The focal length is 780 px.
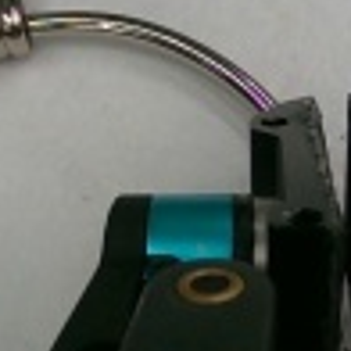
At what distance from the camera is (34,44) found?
0.13 metres

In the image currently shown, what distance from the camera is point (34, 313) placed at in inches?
4.28

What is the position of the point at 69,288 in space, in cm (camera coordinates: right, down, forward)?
(-1.4, 1.6, 11.0)

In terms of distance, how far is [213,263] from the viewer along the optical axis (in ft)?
0.25

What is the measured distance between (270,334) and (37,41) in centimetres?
7.9

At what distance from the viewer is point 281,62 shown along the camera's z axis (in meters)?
0.12

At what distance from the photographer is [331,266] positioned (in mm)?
78

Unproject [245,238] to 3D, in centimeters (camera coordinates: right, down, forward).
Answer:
(0.8, 0.7, 8.4)

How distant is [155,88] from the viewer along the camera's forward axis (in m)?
0.12

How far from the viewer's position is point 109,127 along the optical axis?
0.12m

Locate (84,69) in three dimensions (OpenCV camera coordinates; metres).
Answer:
(-0.014, -0.017, 0.127)

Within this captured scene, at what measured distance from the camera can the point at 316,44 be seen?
0.12m

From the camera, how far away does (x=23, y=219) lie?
115mm
